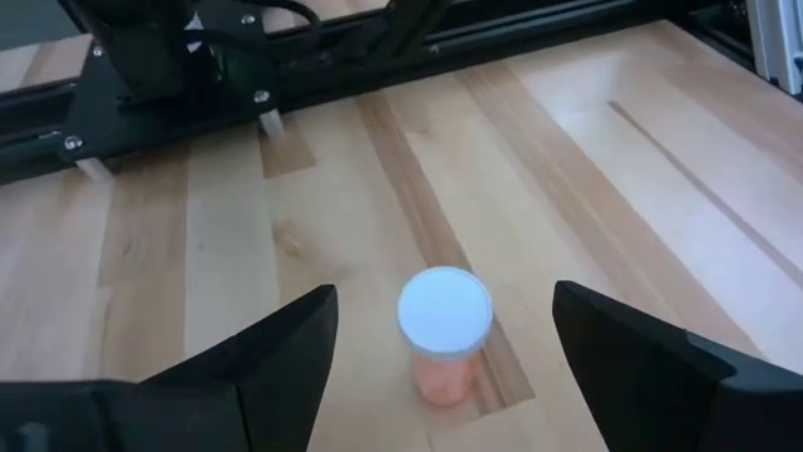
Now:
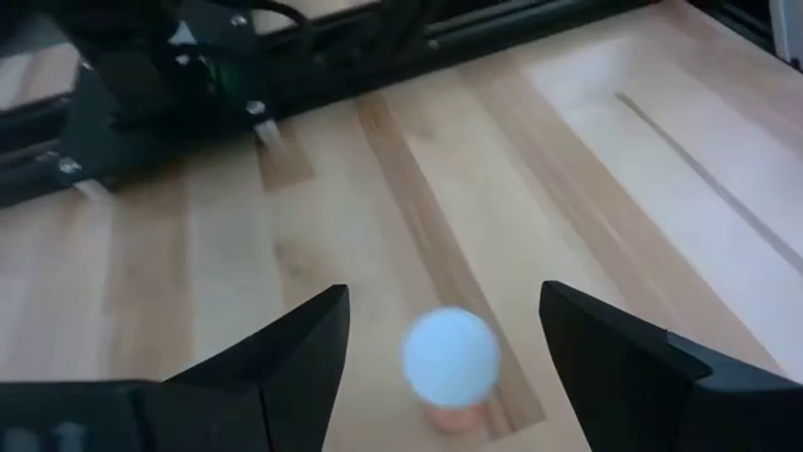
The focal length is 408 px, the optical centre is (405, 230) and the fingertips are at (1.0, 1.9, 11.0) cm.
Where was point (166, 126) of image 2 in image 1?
[172, 110]
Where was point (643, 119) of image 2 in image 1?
[635, 128]
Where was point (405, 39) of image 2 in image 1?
[408, 43]
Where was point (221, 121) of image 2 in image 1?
[226, 107]
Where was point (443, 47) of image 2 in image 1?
[443, 53]
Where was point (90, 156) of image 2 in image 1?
[95, 135]
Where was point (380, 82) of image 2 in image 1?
[382, 82]
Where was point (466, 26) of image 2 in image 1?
[466, 35]
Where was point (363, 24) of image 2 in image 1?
[367, 27]
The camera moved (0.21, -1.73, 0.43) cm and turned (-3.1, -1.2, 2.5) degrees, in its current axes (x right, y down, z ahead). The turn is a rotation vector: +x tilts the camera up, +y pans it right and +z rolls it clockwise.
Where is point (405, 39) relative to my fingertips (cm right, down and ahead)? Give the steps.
In image 1: (408, 43)
Lens distortion: small
Without the rotation = (408, 43) rotated by (3.1, 1.2, -2.5) degrees = (408, 15)
Shift in y = 15 - 39 = -24 px
Pixels from centre = 15 - 230 = -215 px
Depth = (focal length · move down - pixels from centre · move ahead) / shift = (408 · (-1.73) - (-215) · 0.43) / (-24) = (-705.84 - (-92.45)) / (-24) = -613.39 / (-24) = 25.6 cm
Right of the camera = (x - centre x) · depth / focal length = (405 - 405) · 25.6 / 408 = 0.0 cm
Down from the camera = (y - centre y) · depth / focal length = (39 - 230) · 25.6 / 408 = -12.0 cm
From the fingertips = (right, down, depth) - fingertips = (0.0, -12.0, 25.6) - (1.0, 1.9, 11.0) = (-1.0, -13.9, 14.6) cm
Between the fingers? no
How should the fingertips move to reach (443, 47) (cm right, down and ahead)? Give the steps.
In image 1: (443, 53)
Lens distortion: small
Without the rotation = (443, 53) rotated by (3.1, 1.2, -2.5) degrees = (444, 24)
Shift in y = 24 - 47 = -23 px
Pixels from centre = 24 - 230 = -206 px
Depth = (focal length · move down - pixels from centre · move ahead) / shift = (408 · (-1.73) - (-206) · 0.43) / (-23) = (-705.84 - (-88.58)) / (-23) = -617.26 / (-23) = 26.8 cm
Right of the camera = (x - centre x) · depth / focal length = (443 - 405) · 26.8 / 408 = 2.5 cm
Down from the camera = (y - centre y) · depth / focal length = (47 - 230) · 26.8 / 408 = -12.0 cm
From the fingertips = (right, down, depth) - fingertips = (2.5, -12.0, 26.8) - (1.0, 1.9, 11.0) = (1.5, -13.9, 15.8) cm
Between the fingers? no
